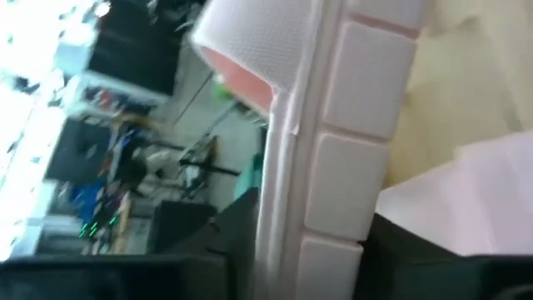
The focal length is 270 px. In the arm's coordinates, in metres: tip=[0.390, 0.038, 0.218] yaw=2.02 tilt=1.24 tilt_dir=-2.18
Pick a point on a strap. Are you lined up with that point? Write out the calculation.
Strap: pixel (328, 225)
Where the gripper would land, going straight down: (509, 267)
Gap right in the picture ≈ 0.033 m, after correcting for the viewing angle (in raw pixels, the point is left of the landing spot)
Gap up in the picture ≈ -0.025 m, after correcting for the viewing angle (in raw pixels, the point is above the landing spot)
Picture right, in the arm's axes = (cos(yaw), sin(yaw)) = (cos(2.02), sin(2.02)) = (-0.434, 0.901)
Picture up, in the arm's axes = (-sin(yaw), cos(yaw)) = (-0.901, -0.434)
Move = gap right × picture right + gap up × picture up = 0.033 × (-0.434, 0.901) + (-0.025) × (-0.901, -0.434) = (0.008, 0.041) m
New position = tip + move = (0.390, 0.038) + (0.008, 0.041) = (0.398, 0.079) m
Length of the move = √(0.008² + 0.041²) = 0.042 m
Lined up (within 0.02 m)? 0.042 ≥ 0.02, so no
